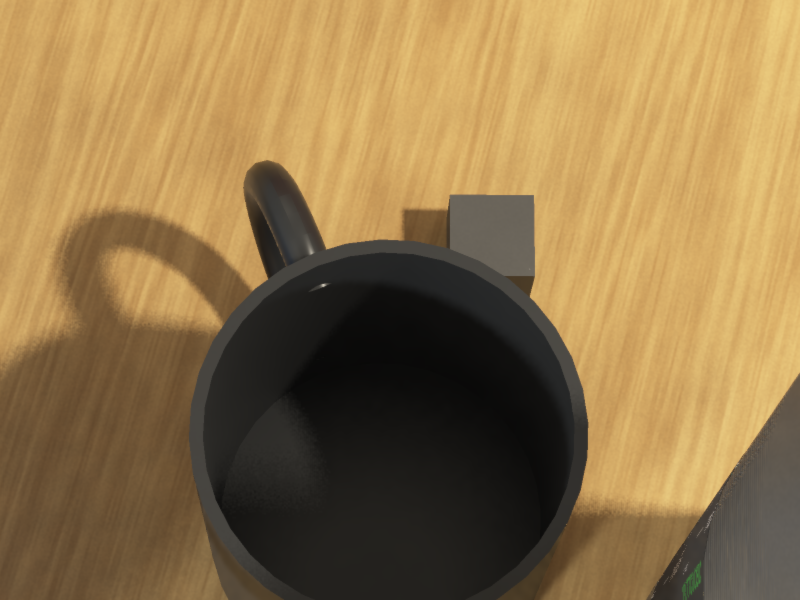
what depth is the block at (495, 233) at roughly 685 millimeters
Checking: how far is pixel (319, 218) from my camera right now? roughly 707 millimeters
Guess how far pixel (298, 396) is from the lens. roughly 690 millimeters
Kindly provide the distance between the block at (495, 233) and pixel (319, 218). roughly 50 millimeters
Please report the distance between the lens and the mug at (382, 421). roughly 689 millimeters
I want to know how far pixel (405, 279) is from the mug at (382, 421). roughly 80 millimeters
